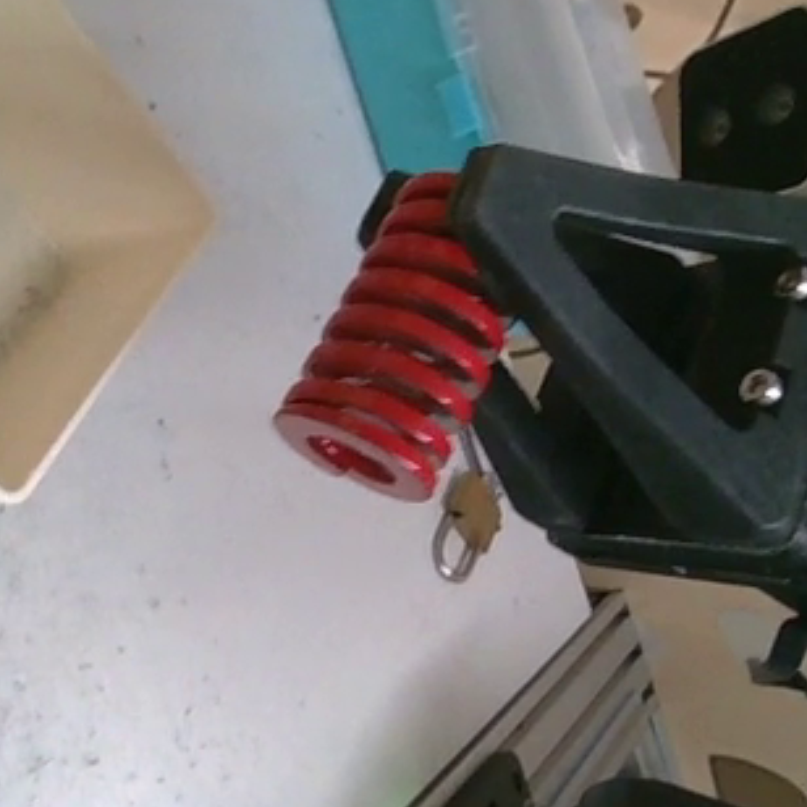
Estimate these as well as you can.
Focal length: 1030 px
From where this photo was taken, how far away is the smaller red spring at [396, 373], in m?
around 0.175 m
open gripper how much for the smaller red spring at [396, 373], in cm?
around 2.9 cm
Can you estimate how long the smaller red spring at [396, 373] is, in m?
around 0.046 m
